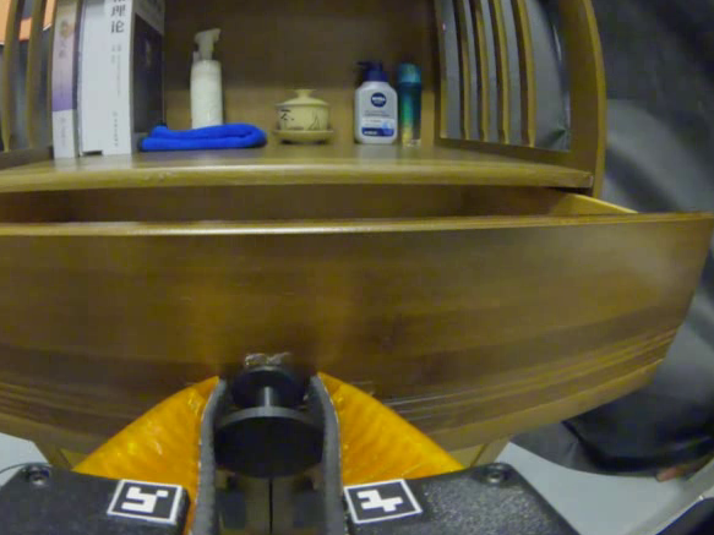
- Guess how far the slim teal bottle is from the lens.
- about 54.6 cm
- Need depth of the saucer from the camera.
- about 46.8 cm
- Give the pixel coordinates of a white pump bottle.
- (207, 83)
- How far away from the viewer does the folded blue cloth sit?
- about 39.3 cm
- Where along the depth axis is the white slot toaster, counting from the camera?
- not in frame
- distance camera the point at (402, 70)
- about 51.9 cm
- Which one is more in the foreground, the point at (447, 273) or the point at (445, 75)?
- the point at (447, 273)
